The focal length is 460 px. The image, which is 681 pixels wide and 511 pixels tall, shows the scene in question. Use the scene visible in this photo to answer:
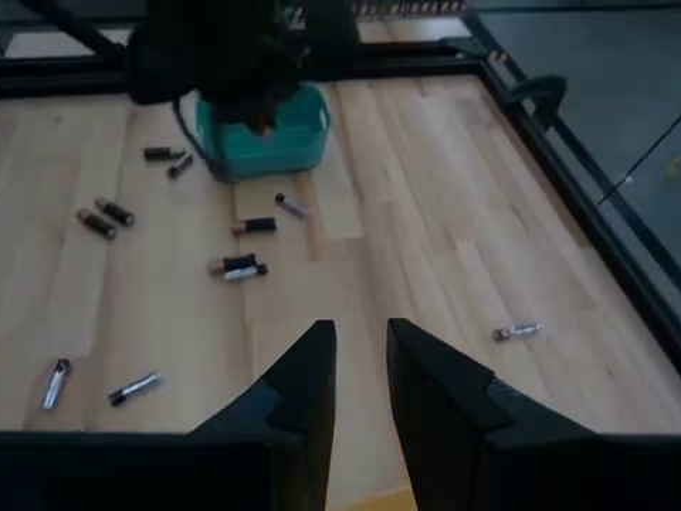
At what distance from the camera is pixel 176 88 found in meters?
0.353

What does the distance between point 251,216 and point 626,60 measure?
112.65 inches

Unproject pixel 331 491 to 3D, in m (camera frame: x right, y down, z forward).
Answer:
(-0.007, 0.177, 0.344)

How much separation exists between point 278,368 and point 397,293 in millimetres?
391

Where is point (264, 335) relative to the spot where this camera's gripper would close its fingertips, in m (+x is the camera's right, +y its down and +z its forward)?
(-0.074, 0.054, 0.310)

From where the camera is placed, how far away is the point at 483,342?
43.7 centimetres

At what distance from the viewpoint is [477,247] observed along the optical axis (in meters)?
0.510

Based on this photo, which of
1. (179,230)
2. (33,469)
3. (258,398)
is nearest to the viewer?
(33,469)

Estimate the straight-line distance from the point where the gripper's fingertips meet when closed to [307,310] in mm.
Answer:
336

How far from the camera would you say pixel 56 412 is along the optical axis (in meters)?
0.357

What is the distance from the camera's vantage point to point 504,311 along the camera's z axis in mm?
461

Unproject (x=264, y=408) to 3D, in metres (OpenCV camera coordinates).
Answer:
(-0.011, 0.022, 0.064)

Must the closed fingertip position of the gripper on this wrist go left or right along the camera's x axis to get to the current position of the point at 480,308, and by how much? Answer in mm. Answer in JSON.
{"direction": "right", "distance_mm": 132}

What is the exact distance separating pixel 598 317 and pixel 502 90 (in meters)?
0.369

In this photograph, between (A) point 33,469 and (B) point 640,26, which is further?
(B) point 640,26

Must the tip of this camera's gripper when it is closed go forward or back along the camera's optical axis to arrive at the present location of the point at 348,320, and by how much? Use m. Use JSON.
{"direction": "forward", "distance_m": 0.329}

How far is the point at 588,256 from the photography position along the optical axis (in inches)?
20.32

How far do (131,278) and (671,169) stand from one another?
7.567ft

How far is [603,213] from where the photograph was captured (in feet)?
1.753

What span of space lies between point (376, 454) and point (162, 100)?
329mm

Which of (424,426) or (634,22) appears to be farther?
(634,22)

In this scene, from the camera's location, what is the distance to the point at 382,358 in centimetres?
41.7

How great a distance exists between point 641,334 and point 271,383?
493 mm

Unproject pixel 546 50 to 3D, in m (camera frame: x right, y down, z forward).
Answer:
(1.133, -1.131, 2.609)

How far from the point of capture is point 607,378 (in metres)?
0.426

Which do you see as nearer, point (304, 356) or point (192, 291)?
point (304, 356)

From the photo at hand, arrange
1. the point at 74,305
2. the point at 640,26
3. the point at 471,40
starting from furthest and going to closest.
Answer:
1. the point at 640,26
2. the point at 471,40
3. the point at 74,305
